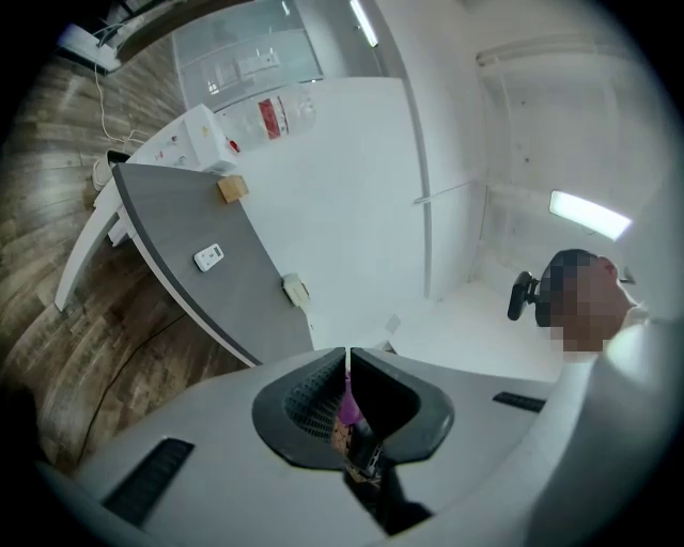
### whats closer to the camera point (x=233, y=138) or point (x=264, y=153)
point (x=233, y=138)

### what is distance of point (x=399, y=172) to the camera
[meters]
1.082

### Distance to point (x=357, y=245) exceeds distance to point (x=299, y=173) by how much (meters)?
0.370

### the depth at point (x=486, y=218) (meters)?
1.635

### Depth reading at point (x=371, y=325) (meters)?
1.791

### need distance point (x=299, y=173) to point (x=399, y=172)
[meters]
0.732

